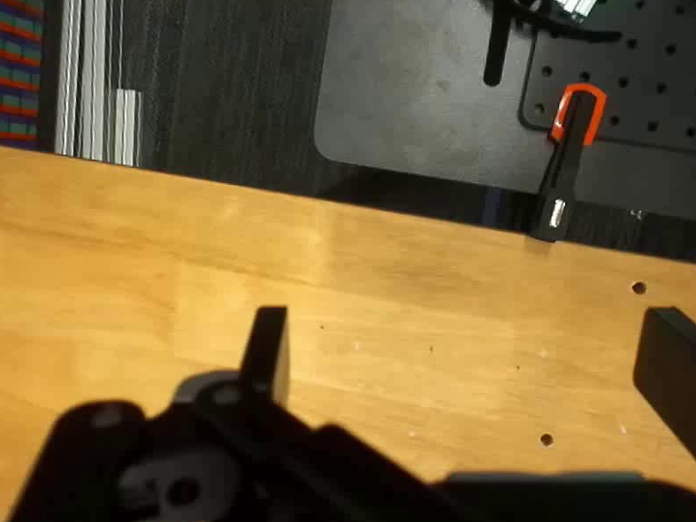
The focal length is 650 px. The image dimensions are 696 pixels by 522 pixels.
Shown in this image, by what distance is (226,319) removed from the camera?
518 mm

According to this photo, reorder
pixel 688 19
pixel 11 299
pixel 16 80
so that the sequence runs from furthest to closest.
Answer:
pixel 16 80, pixel 11 299, pixel 688 19

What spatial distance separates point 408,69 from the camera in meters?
0.476

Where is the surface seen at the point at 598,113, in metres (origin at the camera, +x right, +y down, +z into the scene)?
(0.173, -0.102, 0.451)

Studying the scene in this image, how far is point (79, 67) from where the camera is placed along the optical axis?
119.6cm

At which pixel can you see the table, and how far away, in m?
(94, 334), 0.541 m

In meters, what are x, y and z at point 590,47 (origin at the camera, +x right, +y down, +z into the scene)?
(0.168, -0.148, 0.451)

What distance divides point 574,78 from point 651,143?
0.070 meters

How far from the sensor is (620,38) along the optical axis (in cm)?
44.8

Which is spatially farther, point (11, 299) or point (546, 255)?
point (11, 299)

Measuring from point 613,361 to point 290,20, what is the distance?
0.883m

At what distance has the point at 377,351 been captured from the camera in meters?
0.500

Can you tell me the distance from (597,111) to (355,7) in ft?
0.619

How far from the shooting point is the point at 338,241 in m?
0.497

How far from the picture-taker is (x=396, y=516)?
0.257 feet

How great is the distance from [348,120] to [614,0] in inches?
7.85

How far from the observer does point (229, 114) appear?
3.833 ft

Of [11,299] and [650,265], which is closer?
[650,265]
